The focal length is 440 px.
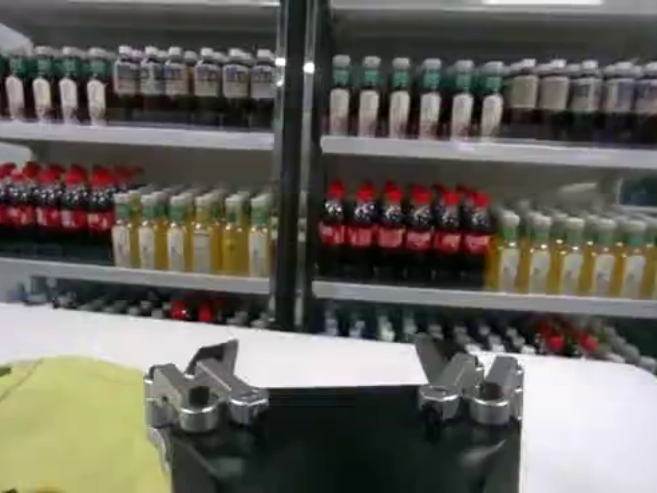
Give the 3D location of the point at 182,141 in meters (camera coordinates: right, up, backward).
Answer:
(-0.360, 0.258, -1.086)

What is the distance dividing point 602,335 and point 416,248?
61.1 cm

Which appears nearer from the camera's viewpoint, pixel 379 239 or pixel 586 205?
pixel 379 239

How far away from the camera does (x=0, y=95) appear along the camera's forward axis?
1.15 metres

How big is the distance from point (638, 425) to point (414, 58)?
1130 millimetres

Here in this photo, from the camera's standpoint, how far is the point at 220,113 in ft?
3.71

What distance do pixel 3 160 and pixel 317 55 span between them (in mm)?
1439

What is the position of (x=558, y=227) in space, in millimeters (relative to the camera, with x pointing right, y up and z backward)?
(558, 47, -1083)

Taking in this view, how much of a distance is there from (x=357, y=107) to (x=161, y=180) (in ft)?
2.28

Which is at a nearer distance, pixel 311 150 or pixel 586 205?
pixel 311 150

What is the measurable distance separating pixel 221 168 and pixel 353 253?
554 millimetres

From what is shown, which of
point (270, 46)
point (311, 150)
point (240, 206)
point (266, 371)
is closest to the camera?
point (266, 371)

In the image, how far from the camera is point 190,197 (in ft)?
3.85

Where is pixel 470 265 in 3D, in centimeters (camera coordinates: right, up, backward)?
(35.4, -4.9, -111.6)

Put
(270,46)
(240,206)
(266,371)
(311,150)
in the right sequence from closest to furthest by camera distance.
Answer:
(266,371) < (311,150) < (240,206) < (270,46)

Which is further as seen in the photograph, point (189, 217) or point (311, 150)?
point (189, 217)

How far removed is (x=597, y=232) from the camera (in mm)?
1077

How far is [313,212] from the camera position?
1116mm

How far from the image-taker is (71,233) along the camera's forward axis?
115.6 cm

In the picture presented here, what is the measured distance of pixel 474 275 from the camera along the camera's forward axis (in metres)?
1.13

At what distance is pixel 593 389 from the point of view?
499 mm

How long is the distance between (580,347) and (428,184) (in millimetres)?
604

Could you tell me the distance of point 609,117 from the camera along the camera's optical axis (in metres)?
1.07
